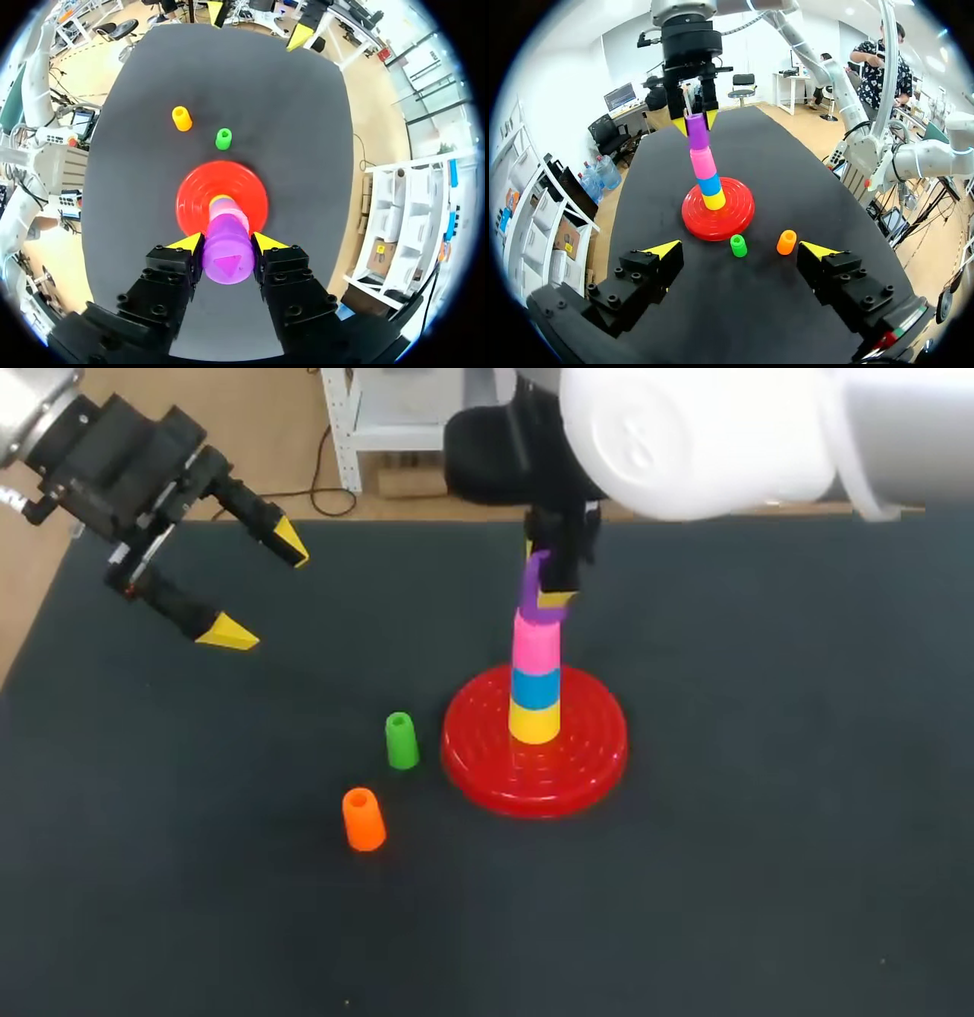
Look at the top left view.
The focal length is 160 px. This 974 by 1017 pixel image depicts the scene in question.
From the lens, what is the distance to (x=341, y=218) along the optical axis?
0.339m

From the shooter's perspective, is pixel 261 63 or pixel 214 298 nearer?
pixel 214 298

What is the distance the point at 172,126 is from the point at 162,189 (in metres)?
0.129

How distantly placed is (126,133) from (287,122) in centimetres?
36.1

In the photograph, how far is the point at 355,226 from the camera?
1128 mm

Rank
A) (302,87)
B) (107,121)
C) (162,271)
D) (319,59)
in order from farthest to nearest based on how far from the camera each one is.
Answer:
(319,59), (302,87), (107,121), (162,271)

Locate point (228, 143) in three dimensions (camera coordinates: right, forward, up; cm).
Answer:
(-1.0, 28.0, 5.9)

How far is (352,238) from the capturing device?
44.05 inches

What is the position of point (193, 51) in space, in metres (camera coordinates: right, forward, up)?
(-0.105, 0.318, 0.331)

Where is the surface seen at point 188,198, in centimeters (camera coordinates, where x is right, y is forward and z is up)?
(-8.0, 27.5, -3.9)

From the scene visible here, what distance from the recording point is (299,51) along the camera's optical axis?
0.362m

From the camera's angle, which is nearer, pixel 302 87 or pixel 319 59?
pixel 302 87

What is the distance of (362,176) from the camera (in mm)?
1168

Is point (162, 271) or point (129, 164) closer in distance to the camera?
point (162, 271)

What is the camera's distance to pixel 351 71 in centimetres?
128.9

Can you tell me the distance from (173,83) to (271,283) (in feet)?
1.298

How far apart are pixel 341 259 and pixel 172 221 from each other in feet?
5.041

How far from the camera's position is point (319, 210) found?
1.086 ft

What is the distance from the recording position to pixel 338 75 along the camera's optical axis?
37.9 cm

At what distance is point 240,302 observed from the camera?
11.65 inches

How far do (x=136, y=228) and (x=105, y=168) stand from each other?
0.153 metres

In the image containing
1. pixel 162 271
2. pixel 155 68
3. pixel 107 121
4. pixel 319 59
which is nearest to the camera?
pixel 162 271

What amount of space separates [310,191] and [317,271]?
0.222m
